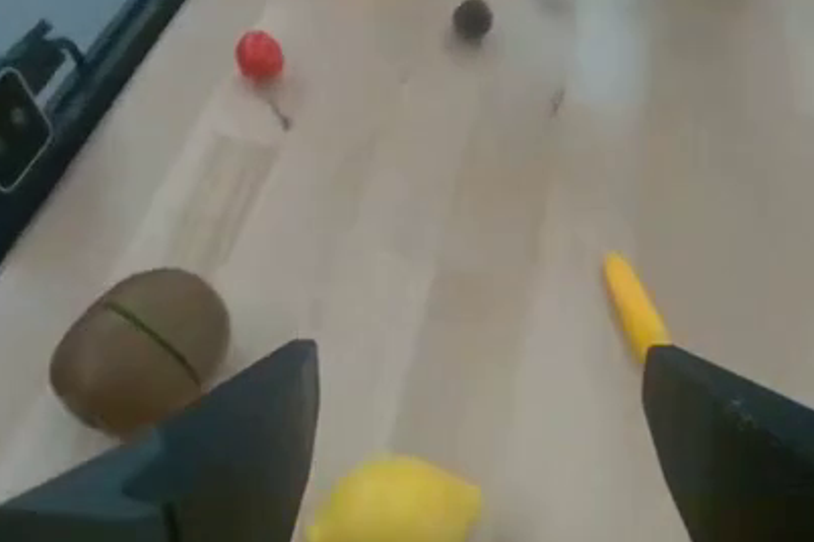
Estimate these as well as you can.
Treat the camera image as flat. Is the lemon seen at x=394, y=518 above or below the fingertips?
In the camera image, the lemon seen at x=394, y=518 is below the fingertips.

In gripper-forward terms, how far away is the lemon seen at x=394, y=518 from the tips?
The lemon seen at x=394, y=518 is 7.6 centimeters ahead.

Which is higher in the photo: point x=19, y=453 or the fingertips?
In the photo, the fingertips appear higher than point x=19, y=453.

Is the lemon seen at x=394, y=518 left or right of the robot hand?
Left!

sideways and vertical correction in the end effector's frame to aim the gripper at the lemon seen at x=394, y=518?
Move the gripper 2.1 centimeters left and 9.6 centimeters down.

